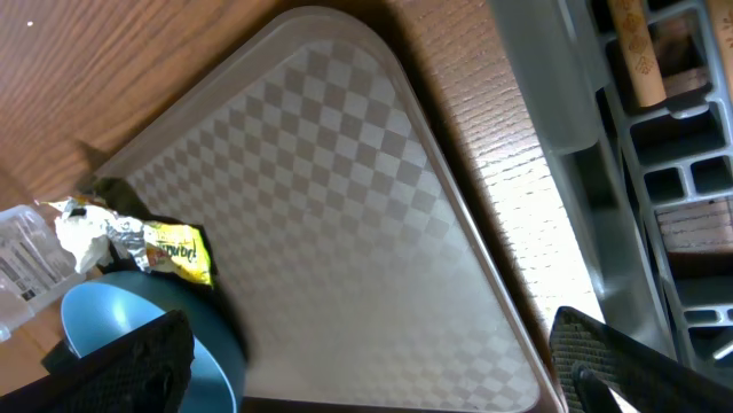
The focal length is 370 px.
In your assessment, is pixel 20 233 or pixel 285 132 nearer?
pixel 285 132

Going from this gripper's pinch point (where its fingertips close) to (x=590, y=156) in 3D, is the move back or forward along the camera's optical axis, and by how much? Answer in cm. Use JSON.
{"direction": "forward", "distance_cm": 3.7}

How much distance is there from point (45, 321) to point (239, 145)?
69.0 cm

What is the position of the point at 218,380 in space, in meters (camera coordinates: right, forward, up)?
(-0.165, 0.421, -0.200)

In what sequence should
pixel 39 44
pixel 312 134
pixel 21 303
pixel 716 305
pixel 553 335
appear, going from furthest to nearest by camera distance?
1. pixel 21 303
2. pixel 39 44
3. pixel 312 134
4. pixel 716 305
5. pixel 553 335

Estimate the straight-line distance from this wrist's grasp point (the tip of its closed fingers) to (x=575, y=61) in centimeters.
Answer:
9.6

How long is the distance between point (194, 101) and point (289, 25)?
92 millimetres

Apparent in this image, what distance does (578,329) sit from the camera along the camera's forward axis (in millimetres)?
84

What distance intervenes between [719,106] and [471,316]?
153mm

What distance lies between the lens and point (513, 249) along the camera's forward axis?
195 mm

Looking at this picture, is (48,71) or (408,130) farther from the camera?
(48,71)

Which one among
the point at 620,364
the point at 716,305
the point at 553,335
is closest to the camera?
the point at 620,364

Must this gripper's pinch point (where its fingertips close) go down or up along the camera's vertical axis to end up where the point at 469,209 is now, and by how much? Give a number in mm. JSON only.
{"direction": "up", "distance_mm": 33}

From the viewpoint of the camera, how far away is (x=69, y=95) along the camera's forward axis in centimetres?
30.0

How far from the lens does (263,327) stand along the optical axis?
1.102 ft

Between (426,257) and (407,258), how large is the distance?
0.013 m

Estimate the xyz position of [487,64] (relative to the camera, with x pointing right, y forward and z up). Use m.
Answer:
(0.053, 0.159, 0.060)

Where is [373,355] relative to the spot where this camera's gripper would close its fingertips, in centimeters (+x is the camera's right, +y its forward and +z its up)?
(0.9, 18.9, -8.0)

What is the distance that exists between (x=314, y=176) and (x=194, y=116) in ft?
0.308

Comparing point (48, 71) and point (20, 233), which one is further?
point (20, 233)

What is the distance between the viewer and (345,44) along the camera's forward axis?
0.179m

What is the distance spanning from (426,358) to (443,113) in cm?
17.3

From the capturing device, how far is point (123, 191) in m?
0.330

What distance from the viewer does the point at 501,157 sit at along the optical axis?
17.5 cm

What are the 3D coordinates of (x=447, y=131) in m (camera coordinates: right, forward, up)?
(0.041, 0.180, 0.036)

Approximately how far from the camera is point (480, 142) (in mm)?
176

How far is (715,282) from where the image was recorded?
155 mm
